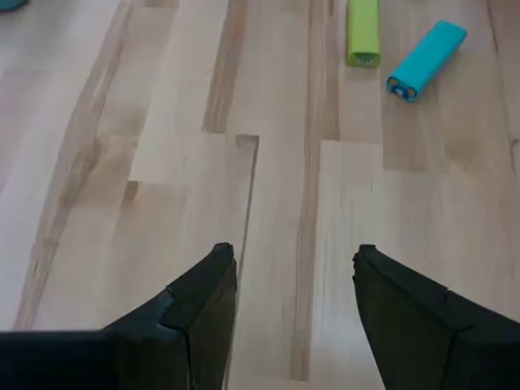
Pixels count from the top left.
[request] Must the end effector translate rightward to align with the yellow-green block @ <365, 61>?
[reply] Yes.
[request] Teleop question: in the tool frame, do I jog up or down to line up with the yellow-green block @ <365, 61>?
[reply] Up.
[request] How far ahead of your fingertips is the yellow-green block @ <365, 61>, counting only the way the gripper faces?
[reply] 19.7 cm.
